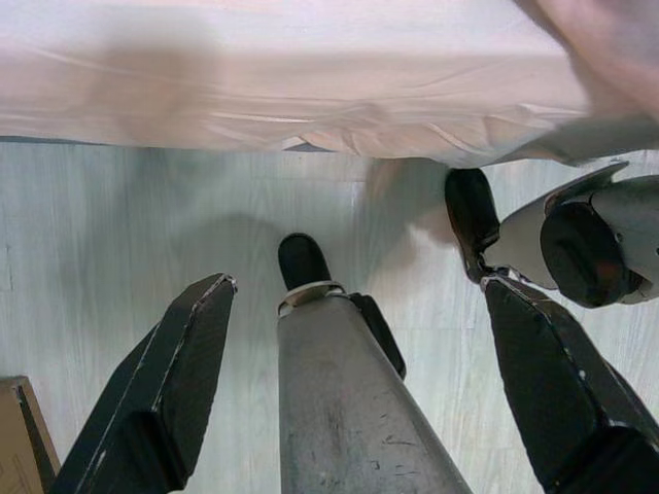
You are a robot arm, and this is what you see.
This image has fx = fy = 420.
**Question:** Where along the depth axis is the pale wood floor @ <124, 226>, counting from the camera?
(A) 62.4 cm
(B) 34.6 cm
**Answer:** A

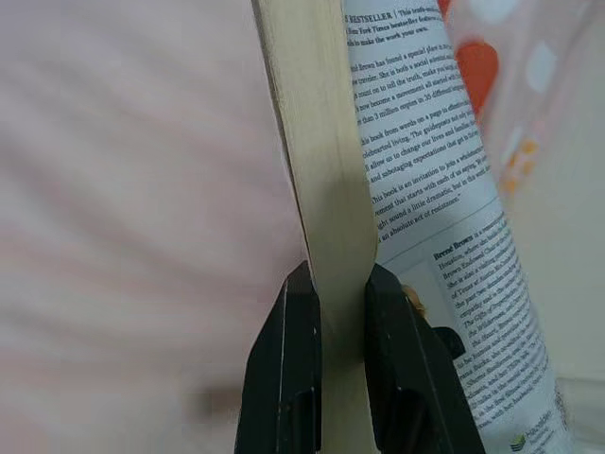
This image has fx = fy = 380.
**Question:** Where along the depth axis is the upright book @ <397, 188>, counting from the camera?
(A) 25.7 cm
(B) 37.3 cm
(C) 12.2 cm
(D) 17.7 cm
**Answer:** C

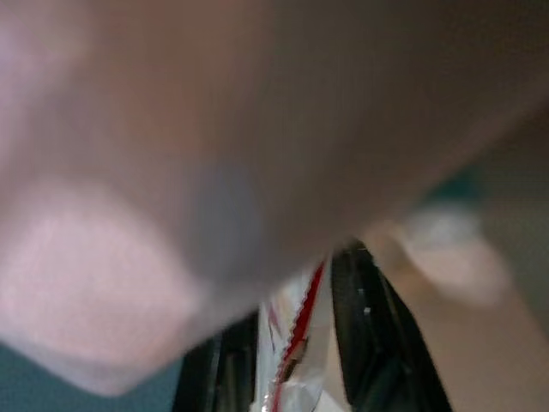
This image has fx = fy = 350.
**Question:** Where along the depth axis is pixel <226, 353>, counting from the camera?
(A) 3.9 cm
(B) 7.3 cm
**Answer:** B

